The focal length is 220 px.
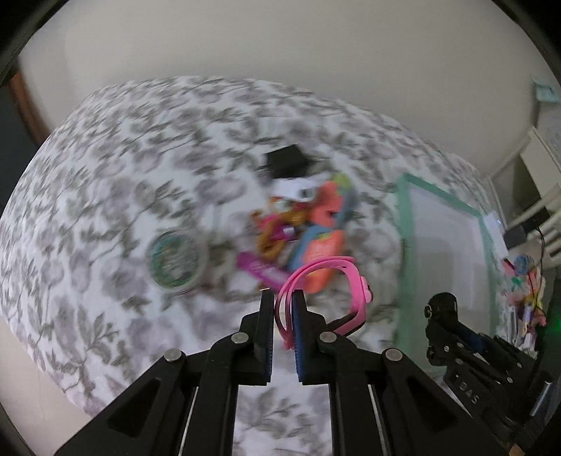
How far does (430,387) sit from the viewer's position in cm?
4.3

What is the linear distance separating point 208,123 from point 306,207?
0.780 feet

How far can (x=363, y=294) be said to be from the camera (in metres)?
0.118

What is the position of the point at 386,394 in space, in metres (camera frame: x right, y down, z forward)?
(0.034, 0.048, 0.049)

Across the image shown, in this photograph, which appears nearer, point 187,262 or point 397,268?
point 187,262

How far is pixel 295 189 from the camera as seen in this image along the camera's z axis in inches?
8.79

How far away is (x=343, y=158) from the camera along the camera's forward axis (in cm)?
32.1

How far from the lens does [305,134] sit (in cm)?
33.0

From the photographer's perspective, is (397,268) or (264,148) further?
(264,148)

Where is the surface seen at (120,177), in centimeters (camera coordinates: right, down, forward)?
(-24.6, -9.9, 25.7)

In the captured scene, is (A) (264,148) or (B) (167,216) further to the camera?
(A) (264,148)

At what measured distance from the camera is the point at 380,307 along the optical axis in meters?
0.234

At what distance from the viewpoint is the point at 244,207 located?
0.262 m

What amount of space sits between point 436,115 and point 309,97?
334mm

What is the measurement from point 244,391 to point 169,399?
17.5 centimetres

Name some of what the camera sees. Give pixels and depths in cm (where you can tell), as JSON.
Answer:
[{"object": "flowered desk", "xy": [105, 210], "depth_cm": 23.3}, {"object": "pink watch", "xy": [330, 281]}, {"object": "round tin", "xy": [175, 260], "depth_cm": 20.0}]

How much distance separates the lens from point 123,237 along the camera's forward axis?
22.4 centimetres

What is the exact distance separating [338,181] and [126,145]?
14.33 inches
